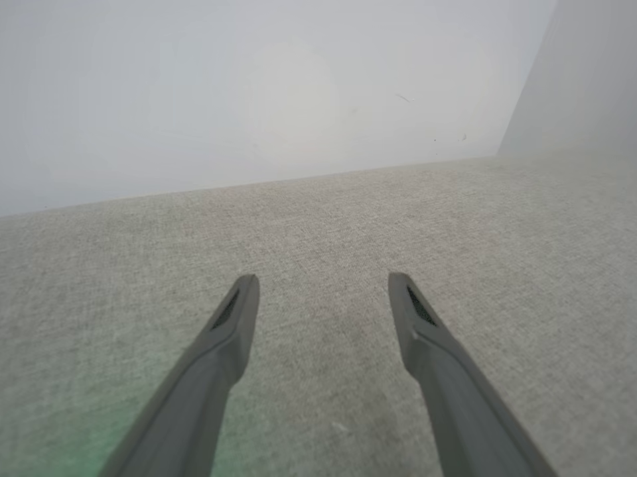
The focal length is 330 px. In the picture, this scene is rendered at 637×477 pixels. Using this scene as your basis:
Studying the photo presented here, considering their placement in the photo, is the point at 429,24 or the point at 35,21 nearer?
the point at 35,21

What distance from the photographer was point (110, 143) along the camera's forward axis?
32.1 cm

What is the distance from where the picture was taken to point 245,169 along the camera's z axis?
40.7cm

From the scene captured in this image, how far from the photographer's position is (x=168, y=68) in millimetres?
305

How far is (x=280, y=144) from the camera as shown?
0.410 meters

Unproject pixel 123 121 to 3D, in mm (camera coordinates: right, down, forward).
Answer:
(-191, -114, 314)

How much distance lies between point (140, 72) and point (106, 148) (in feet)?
0.273

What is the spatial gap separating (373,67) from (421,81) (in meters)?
0.093

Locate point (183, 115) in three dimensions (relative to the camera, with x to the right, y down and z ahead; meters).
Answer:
(-0.141, -0.129, 0.337)

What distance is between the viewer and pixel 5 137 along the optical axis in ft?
0.913

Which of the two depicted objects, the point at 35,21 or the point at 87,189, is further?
the point at 87,189

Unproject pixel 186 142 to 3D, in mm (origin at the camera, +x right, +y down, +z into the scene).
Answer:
(-145, -105, 354)

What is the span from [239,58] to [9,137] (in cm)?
22.1

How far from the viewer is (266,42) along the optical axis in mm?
332

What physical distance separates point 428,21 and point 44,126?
44.9 centimetres

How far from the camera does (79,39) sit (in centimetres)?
26.3

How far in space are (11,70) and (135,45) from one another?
0.099 m

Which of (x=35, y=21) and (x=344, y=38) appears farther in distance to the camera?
(x=344, y=38)

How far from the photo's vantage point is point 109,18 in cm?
26.4

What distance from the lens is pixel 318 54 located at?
1.199 ft

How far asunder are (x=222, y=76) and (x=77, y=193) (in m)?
0.191
